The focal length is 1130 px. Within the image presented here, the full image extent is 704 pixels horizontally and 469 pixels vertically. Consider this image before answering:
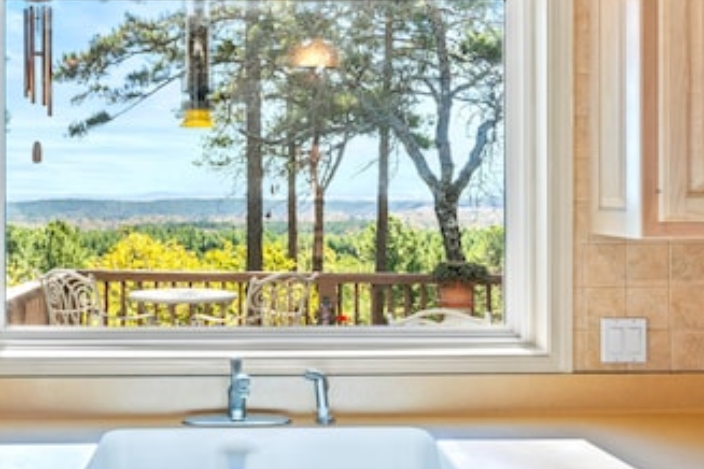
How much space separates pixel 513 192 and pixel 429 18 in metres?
0.49

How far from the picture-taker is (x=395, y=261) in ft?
9.62

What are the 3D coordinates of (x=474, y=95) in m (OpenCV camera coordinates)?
(0.31, -0.35, 2.90)

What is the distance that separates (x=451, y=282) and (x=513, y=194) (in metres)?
0.28

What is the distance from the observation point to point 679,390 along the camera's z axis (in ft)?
9.10

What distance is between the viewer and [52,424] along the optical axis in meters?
2.53

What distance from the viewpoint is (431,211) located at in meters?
2.92

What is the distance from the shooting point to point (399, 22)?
2.87 m

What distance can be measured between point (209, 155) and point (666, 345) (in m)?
1.20

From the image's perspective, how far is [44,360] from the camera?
2.64 metres

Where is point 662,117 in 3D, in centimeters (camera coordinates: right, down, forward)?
(64, -25, 240)

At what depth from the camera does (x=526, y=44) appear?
282cm

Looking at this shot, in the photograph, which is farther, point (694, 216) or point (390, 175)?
point (390, 175)

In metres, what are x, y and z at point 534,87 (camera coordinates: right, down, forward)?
(0.45, -0.36, 2.80)

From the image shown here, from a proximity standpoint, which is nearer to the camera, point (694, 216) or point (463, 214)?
point (694, 216)

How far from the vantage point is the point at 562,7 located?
2716 millimetres

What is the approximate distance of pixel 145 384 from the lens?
8.70 feet

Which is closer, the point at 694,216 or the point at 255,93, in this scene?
the point at 694,216

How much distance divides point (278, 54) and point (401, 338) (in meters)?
0.78

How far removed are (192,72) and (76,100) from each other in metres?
0.30

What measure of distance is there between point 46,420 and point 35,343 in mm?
261
